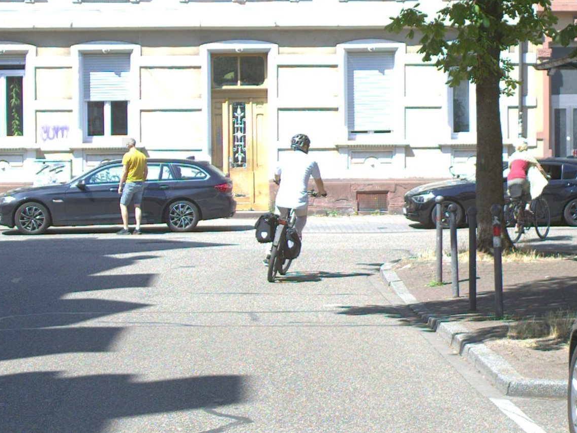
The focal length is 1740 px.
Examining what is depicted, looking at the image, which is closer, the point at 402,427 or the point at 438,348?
the point at 402,427

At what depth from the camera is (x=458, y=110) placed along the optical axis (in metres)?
39.7

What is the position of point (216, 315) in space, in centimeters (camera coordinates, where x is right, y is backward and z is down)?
(-72, -1732, 98)

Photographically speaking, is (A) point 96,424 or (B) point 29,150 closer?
(A) point 96,424

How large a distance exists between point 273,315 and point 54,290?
163 inches

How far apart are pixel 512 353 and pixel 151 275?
32.7 ft

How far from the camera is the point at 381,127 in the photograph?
131 feet

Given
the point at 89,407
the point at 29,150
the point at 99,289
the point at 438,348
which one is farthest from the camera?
the point at 29,150

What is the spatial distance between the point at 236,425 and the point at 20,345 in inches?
189

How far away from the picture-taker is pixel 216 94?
3953cm

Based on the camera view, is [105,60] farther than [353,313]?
Yes

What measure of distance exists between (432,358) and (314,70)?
85.7 feet

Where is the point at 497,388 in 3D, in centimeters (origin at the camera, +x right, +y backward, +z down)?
(148, -1233, 121)

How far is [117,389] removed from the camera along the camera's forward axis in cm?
1196

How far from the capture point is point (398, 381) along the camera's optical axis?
12545 mm

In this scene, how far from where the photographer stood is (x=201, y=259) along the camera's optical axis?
2544cm

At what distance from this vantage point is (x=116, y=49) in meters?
39.5

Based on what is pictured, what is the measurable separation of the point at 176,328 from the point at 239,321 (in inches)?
32.8

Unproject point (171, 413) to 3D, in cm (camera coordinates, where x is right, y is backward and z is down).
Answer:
(-74, -1104, 124)

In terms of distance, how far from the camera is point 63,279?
22.2m

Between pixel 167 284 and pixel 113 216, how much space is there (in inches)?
538

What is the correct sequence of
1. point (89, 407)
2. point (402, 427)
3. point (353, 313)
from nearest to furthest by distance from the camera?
1. point (402, 427)
2. point (89, 407)
3. point (353, 313)

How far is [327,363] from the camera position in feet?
44.8
